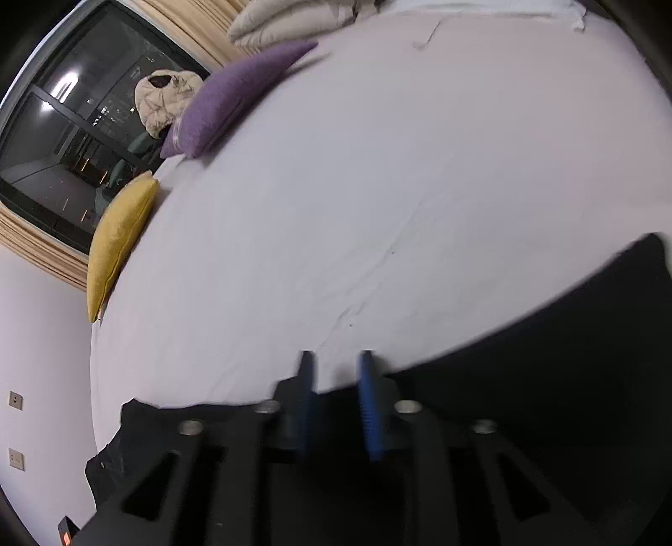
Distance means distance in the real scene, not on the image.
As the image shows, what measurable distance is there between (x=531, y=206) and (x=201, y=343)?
0.283m

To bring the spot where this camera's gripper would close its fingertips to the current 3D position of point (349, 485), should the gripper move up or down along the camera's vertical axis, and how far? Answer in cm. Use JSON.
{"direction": "down", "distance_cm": 6.9}

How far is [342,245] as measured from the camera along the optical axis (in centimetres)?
18.4

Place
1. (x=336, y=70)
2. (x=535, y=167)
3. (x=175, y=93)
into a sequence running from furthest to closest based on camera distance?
(x=175, y=93)
(x=336, y=70)
(x=535, y=167)

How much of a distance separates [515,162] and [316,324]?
18.1 cm

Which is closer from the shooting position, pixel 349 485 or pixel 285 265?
pixel 349 485

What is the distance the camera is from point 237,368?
0.184 meters

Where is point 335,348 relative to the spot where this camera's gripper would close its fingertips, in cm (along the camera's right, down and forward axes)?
(-0.1, -0.2, 2.1)

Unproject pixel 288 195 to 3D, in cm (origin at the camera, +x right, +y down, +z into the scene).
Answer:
(-4.6, -9.4, 24.4)

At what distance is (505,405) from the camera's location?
0.093 meters

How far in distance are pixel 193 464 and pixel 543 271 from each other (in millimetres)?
170

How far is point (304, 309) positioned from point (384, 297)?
0.057m

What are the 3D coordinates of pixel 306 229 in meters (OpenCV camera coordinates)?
(-0.023, -0.050, 0.211)

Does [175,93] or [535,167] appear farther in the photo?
[175,93]

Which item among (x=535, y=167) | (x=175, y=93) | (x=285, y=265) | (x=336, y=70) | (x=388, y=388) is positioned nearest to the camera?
(x=388, y=388)

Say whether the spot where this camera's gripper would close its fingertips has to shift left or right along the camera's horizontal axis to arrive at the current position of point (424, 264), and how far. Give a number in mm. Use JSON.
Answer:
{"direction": "right", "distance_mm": 51}

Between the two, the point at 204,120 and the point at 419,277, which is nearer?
the point at 419,277

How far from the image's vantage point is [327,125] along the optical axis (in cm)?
26.8

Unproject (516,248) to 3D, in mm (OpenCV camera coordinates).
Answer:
(101, -23, 119)

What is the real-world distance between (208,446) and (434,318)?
0.118 m

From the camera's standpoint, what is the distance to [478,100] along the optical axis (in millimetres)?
173

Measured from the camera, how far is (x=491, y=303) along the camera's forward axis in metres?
0.117

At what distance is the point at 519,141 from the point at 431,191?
9.1cm

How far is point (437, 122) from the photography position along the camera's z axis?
0.612ft

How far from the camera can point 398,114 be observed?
0.711 ft

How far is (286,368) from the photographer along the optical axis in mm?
161

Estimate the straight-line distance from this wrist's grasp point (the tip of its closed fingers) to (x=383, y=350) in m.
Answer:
0.026
